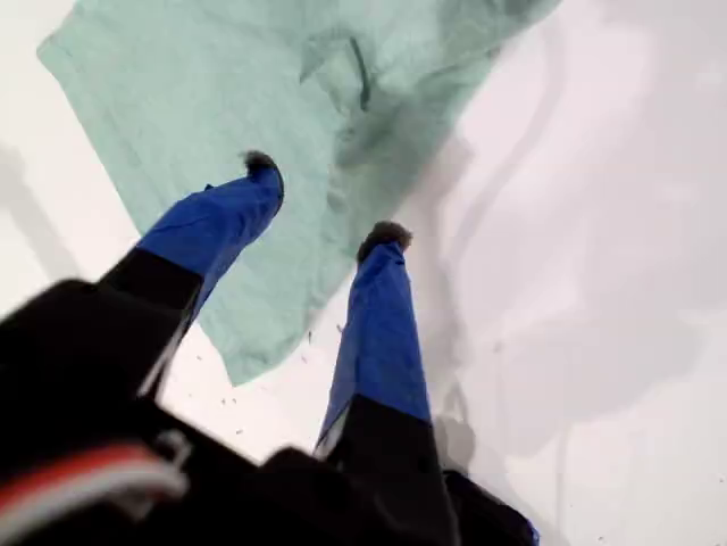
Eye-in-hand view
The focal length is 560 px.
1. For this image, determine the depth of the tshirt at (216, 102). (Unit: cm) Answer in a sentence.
The photo places the tshirt at (216, 102) at a depth of 35.0 cm.
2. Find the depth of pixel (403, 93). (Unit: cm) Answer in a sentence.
In this image, the depth of pixel (403, 93) is roughly 32.1 cm.
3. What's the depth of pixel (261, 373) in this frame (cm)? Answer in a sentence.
Relative to the camera, pixel (261, 373) sits at a depth of 40.0 cm.
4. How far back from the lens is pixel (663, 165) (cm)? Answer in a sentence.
The distance from the camera to pixel (663, 165) is 30.7 cm.
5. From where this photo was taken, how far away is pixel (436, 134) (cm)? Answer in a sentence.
In this image, the depth of pixel (436, 134) is roughly 32.8 cm.
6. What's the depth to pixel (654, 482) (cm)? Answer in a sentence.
The z-distance from the camera to pixel (654, 482) is 36.1 cm.
